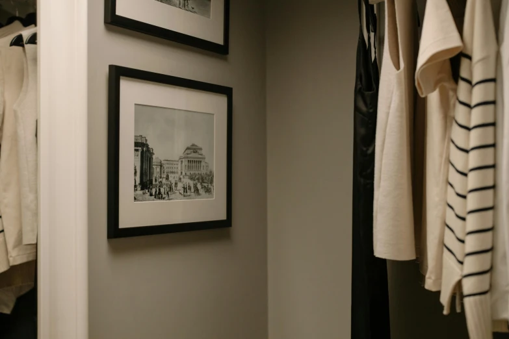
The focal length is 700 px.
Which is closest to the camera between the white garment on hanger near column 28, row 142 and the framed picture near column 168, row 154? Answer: the white garment on hanger
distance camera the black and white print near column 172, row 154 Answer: 6.2 feet
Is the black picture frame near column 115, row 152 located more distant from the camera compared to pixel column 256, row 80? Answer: no
